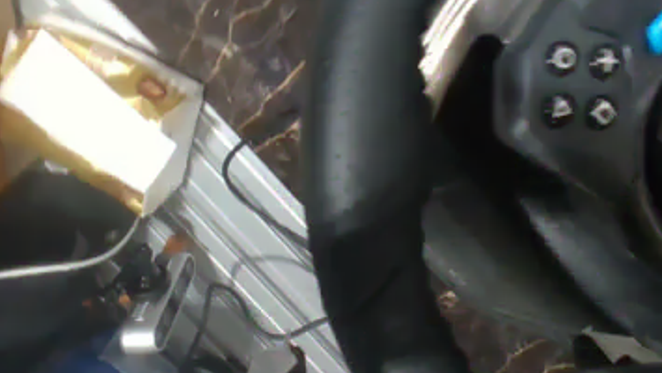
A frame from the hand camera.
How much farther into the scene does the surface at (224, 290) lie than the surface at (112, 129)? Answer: 11.6 centimeters
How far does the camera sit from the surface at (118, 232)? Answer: 56.1 centimeters
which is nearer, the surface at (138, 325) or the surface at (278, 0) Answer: the surface at (278, 0)
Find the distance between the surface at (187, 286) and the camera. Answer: 63.2 centimeters
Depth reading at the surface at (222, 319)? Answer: 64.6 centimeters
